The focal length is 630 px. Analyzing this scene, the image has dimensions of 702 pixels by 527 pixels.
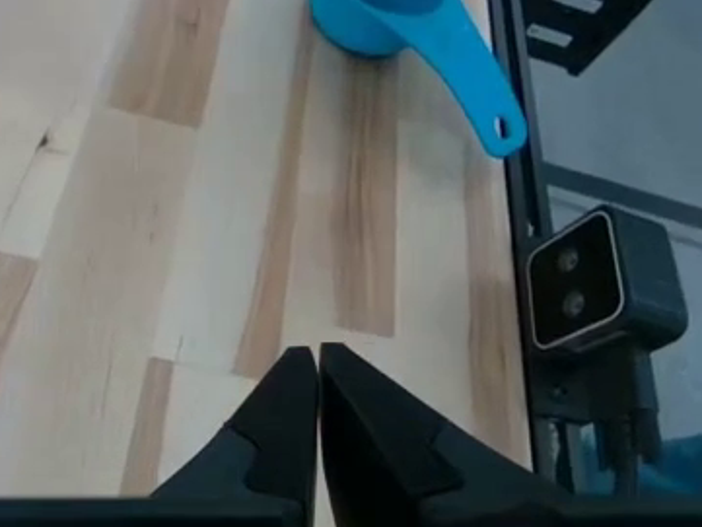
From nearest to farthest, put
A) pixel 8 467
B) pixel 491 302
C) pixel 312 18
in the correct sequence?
pixel 8 467
pixel 491 302
pixel 312 18

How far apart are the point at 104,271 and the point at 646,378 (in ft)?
0.611

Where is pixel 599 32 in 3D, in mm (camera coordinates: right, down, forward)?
(230, -218, 630)

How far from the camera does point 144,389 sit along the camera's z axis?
0.647 feet

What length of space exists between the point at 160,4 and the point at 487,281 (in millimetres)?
192

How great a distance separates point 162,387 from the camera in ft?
0.655

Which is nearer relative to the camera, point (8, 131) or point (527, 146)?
point (8, 131)

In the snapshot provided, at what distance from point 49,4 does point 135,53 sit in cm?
4.3

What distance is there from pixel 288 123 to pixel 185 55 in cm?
5.5

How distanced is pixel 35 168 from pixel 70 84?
44mm

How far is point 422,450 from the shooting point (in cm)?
7.0

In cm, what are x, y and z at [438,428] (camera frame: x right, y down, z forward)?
(1.0, 1.9, 7.5)

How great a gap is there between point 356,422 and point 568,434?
0.628ft

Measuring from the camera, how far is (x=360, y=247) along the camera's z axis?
0.257 m

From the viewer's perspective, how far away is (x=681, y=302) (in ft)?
0.739

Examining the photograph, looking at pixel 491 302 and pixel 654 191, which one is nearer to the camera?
pixel 491 302

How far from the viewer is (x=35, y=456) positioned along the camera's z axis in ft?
0.575

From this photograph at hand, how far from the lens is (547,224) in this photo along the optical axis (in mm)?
298

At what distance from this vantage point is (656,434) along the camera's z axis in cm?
21.8

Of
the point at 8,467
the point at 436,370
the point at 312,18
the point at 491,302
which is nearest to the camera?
the point at 8,467

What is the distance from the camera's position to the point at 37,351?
7.46 inches

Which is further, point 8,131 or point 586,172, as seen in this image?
point 586,172

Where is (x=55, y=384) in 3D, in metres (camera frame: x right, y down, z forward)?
(-0.093, 0.038, 0.187)
